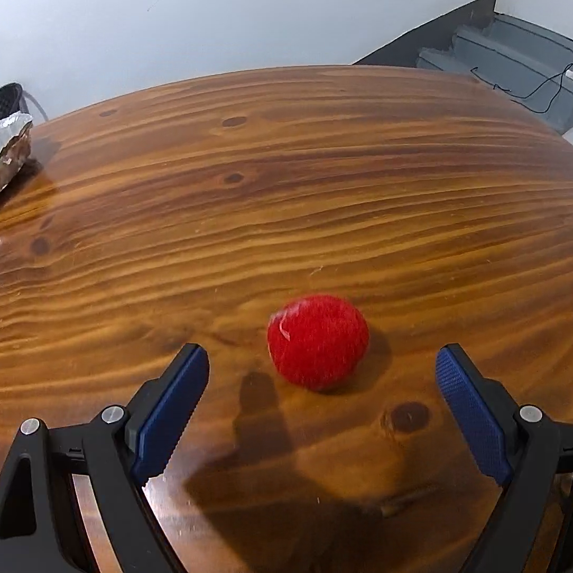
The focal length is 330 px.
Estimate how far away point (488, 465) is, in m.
0.064
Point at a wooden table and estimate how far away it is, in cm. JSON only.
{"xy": [317, 182], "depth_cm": 24.3}
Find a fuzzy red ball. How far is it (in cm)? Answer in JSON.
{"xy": [317, 343], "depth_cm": 11.7}
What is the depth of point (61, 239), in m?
0.193
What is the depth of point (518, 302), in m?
0.175
